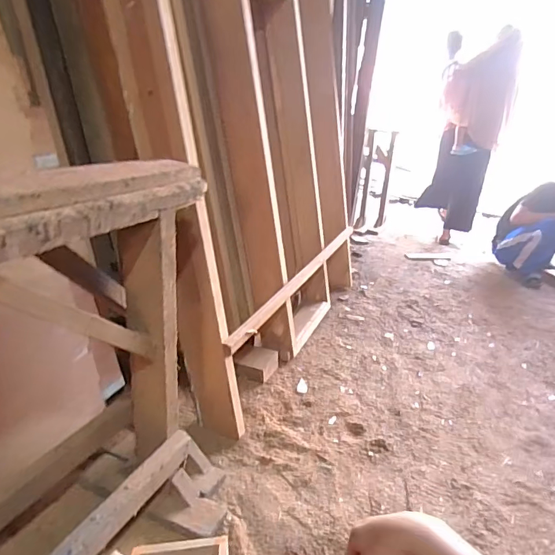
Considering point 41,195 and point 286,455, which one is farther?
point 286,455

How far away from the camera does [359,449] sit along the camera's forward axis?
1253 millimetres

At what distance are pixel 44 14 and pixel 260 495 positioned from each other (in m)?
1.34

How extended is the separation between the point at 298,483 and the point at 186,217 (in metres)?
0.74

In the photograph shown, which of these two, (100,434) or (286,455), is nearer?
(100,434)

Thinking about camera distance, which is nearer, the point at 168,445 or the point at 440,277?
the point at 168,445

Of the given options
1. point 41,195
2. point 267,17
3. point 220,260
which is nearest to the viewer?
point 41,195

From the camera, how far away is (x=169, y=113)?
3.045 feet

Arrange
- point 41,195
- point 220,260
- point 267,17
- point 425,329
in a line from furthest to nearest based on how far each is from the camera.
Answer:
point 425,329 → point 267,17 → point 220,260 → point 41,195

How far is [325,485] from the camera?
1.12m

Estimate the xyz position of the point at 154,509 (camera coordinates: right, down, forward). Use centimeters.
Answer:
(-27.8, 53.2, 97.0)

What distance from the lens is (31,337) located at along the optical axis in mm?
987

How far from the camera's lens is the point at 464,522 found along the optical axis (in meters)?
1.03

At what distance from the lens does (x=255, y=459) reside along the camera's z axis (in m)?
1.18

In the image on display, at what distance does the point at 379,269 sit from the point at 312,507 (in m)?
1.79

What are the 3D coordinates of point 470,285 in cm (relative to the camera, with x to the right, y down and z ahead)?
(116.3, 5.4, 253.0)

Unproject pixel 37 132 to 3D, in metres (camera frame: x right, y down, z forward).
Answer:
(-0.509, -0.305, 0.987)

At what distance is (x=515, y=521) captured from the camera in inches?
40.25

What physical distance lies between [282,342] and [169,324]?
816 millimetres

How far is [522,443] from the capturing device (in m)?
1.31

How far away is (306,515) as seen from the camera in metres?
1.02

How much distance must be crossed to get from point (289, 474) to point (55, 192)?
913 mm

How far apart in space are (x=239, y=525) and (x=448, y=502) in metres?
0.56
